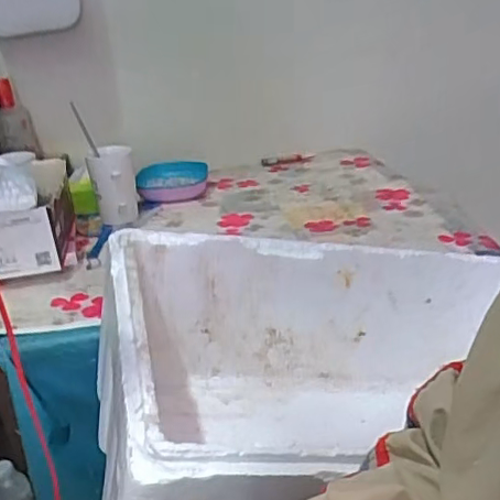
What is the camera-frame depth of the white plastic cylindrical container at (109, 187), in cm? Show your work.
Opposite edges: (106, 145), (123, 227)
Physical size across the line of sight ≈ 14.1 cm
Size in pixels = √((123 − 106)² + (227 − 145)²) = 84 px
Focal length ≈ 650 px
Distance = focal length × physical size ÷ size in pixels = 650 × 14.1 ÷ 84 = 109.1 cm
